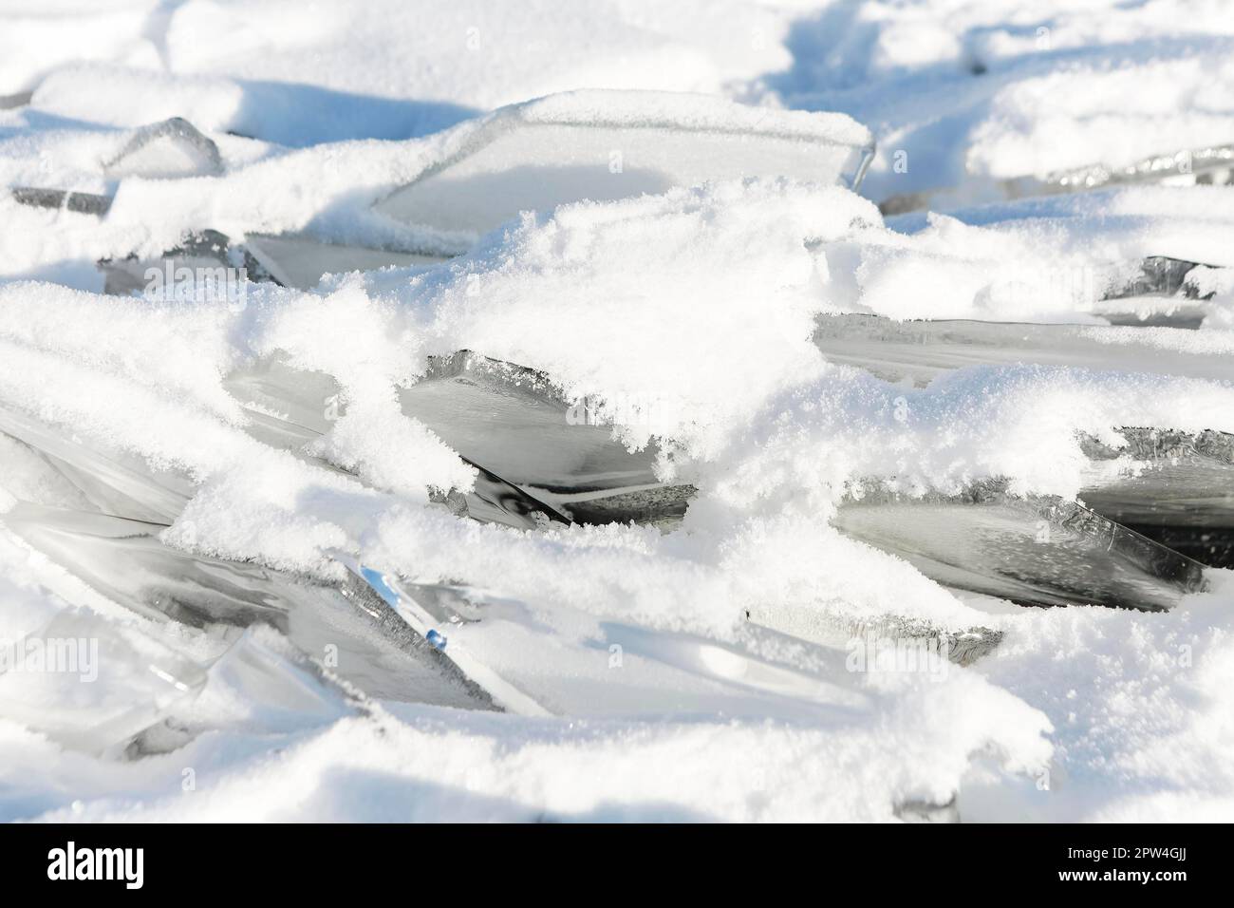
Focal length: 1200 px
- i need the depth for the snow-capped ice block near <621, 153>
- roughly 1.40 m
